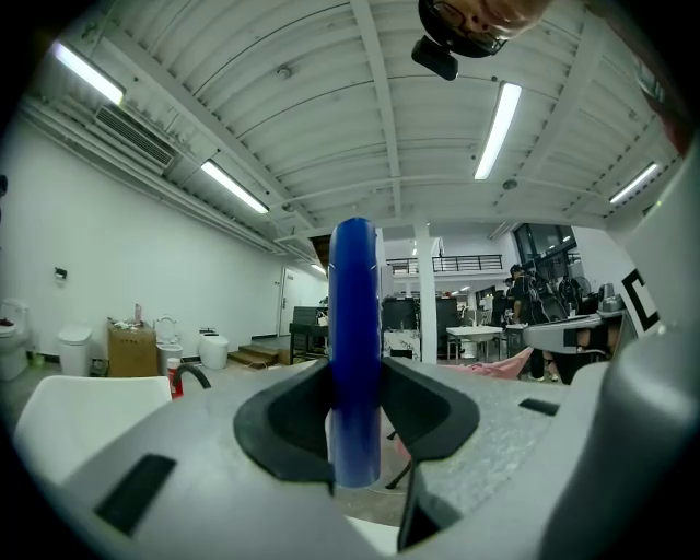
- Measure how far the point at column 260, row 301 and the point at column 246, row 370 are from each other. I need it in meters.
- 1.911 m
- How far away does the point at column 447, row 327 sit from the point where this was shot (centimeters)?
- 240.8 cm
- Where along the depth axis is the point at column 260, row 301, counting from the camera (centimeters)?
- 384.4 cm
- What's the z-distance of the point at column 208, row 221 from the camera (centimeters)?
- 238.1 cm
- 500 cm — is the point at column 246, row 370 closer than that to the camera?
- Yes
